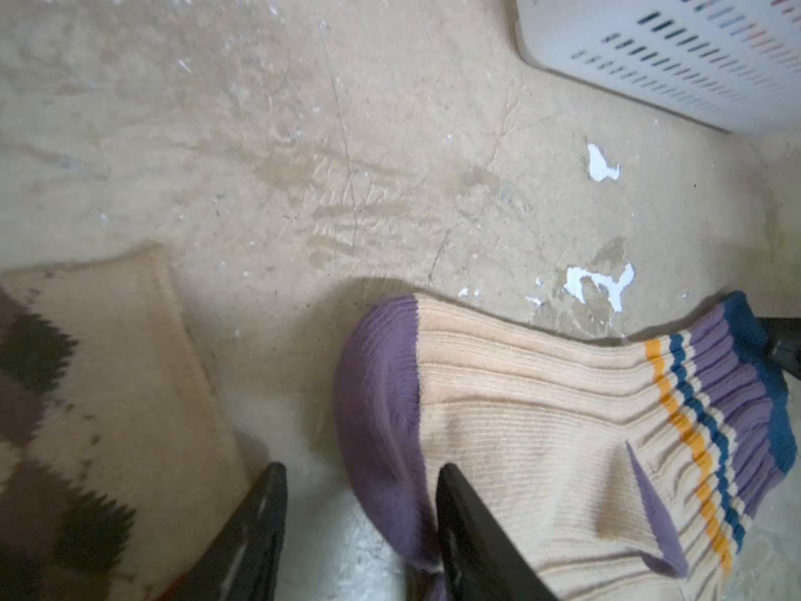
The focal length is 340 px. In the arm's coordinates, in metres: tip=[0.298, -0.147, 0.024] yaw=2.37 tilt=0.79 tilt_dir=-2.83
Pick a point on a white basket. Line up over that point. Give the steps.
White basket: at (745, 65)
Spot straight below the gripper: (366, 485)
Error right in the image ≈ 0.184 m
Error up in the image ≈ 0.166 m
Image right, in the arm's axes = (cos(yaw), sin(yaw)) = (cos(2.37), sin(2.37)) = (-0.717, 0.697)
Image up, in the arm's axes = (-sin(yaw), cos(yaw)) = (-0.697, -0.717)
Move = error right · image right + error up · image up = 0.184 · (-0.717, 0.697) + 0.166 · (-0.697, -0.717) = (-0.248, 0.009) m
Target = tip + move = (0.298, -0.147) + (-0.248, 0.009) = (0.050, -0.138) m
Distance to move = √((-0.248)² + 0.009²) = 0.248 m
Already lined up (within 0.02 m)? 0.248 ≥ 0.02, so no
